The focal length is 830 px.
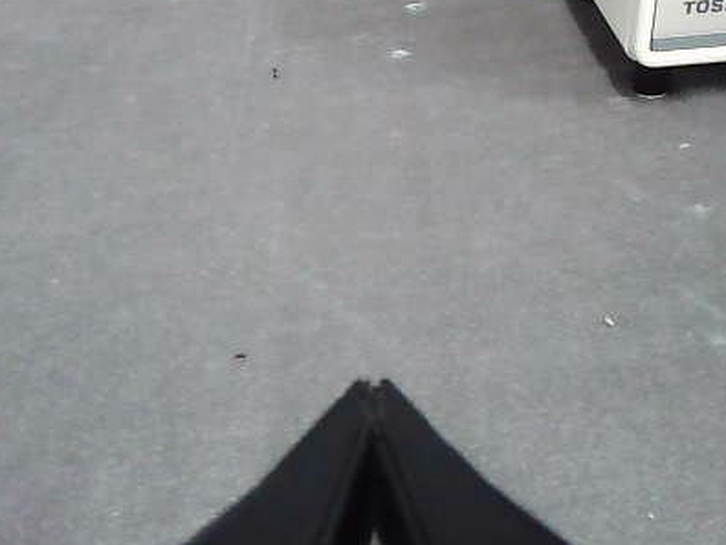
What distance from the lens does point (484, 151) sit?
0.399 m

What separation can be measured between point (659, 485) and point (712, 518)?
0.053 ft

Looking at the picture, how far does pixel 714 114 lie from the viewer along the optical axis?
40.7 centimetres

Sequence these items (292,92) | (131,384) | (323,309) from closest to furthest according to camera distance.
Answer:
(131,384), (323,309), (292,92)

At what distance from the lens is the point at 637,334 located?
292 millimetres

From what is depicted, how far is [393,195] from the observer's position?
1.230ft

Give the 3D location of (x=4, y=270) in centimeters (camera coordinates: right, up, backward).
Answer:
(-15.1, 0.1, -35.4)

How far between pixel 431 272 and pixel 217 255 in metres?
0.091

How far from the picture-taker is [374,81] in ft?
1.544

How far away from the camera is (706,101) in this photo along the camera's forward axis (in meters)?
0.417

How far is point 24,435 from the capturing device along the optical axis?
280 mm

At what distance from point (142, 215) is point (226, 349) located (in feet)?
0.346

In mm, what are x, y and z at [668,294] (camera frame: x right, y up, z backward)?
(113, -8, -307)

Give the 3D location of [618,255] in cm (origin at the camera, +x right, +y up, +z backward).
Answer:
(10.1, 0.7, -32.7)

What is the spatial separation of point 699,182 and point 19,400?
11.30 inches

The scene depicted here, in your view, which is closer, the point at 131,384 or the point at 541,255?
the point at 131,384

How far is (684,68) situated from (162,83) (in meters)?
0.297

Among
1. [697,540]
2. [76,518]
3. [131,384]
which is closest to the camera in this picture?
[697,540]

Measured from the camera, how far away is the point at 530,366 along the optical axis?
0.934 feet

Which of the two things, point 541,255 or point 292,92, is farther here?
point 292,92

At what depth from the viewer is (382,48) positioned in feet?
1.658

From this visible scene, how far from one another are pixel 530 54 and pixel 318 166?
6.44 inches
